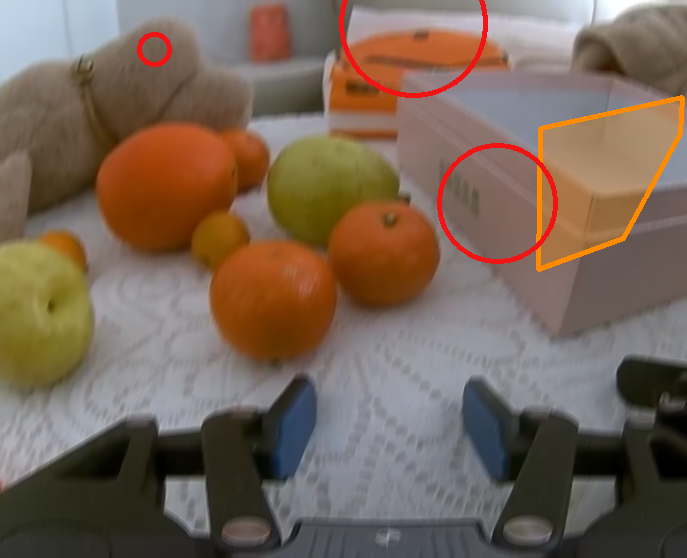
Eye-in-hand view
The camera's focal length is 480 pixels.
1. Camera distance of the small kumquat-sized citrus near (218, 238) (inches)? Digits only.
8.9
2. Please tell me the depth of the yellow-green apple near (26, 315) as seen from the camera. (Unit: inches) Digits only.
5.8
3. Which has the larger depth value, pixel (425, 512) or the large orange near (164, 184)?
large orange near (164, 184)
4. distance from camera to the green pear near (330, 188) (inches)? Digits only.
8.7
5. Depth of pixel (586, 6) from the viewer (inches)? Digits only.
53.2
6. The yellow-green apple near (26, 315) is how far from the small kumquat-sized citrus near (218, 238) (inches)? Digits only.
4.0
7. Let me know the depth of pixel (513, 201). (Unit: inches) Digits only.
7.7
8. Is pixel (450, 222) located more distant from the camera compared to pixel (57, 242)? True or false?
True
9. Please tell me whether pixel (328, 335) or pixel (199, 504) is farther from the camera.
pixel (328, 335)
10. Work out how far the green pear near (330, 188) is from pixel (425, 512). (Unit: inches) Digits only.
5.8
